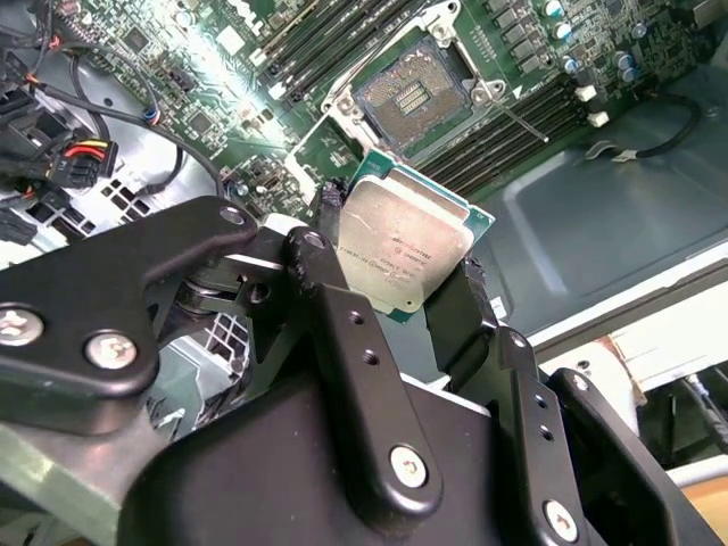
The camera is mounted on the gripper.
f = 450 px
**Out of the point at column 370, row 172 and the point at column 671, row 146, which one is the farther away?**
The point at column 671, row 146

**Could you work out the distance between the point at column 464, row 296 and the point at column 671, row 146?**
0.192 m

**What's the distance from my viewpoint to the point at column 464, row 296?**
0.139 m

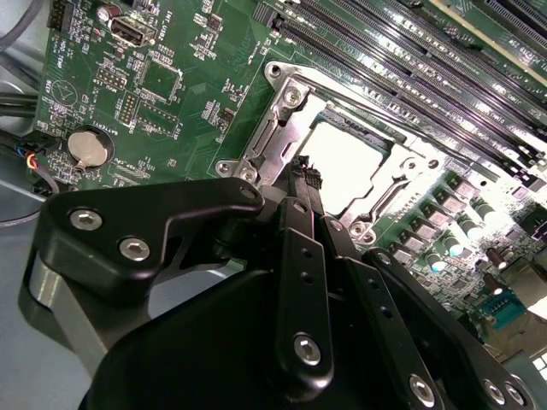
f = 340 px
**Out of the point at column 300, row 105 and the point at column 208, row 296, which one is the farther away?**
The point at column 300, row 105

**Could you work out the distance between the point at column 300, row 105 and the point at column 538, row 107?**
0.112 m

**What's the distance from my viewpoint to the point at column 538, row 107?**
0.156 m

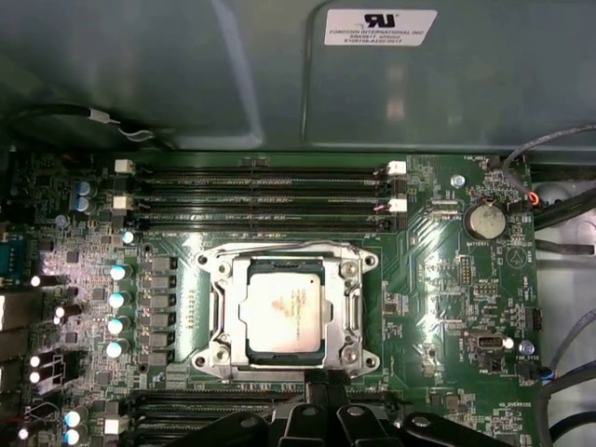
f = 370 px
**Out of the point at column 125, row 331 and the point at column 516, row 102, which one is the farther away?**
The point at column 125, row 331

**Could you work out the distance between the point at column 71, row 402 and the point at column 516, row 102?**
0.267 m

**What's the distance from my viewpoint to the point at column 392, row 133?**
0.191 m

